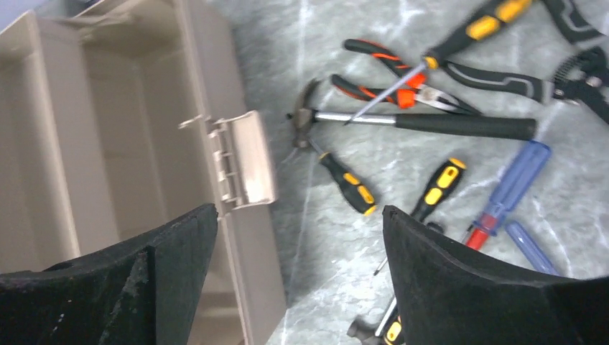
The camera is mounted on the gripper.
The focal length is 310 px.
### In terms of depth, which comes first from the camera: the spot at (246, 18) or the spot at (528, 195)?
the spot at (528, 195)

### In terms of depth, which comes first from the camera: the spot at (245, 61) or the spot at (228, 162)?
the spot at (228, 162)

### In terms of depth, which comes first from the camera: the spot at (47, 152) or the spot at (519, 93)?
the spot at (519, 93)

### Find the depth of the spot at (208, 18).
roughly 35.3 cm

